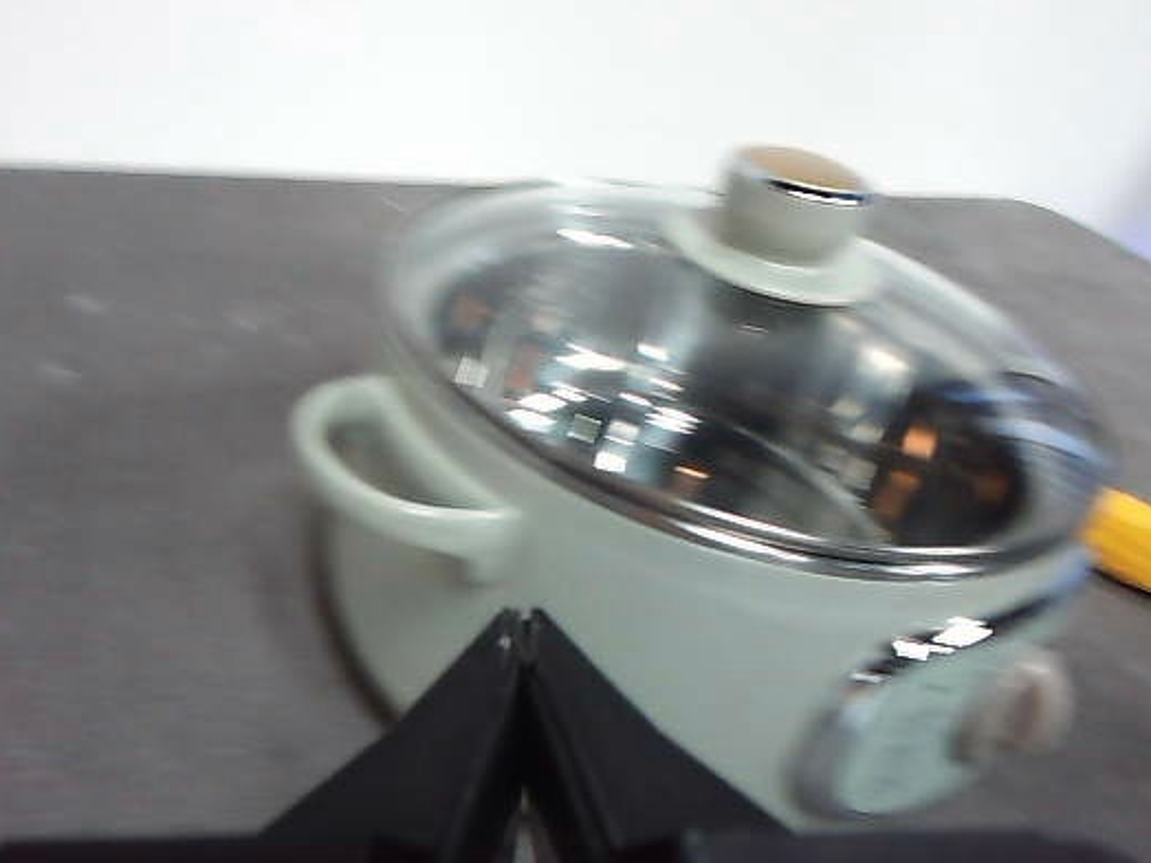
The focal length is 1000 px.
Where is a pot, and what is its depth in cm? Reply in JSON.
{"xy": [740, 522], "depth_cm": 23.9}
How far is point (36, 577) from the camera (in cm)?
36.8
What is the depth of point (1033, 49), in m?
0.95
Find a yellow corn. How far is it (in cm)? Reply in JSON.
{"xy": [1143, 544], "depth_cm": 49.4}
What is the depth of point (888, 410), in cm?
40.3
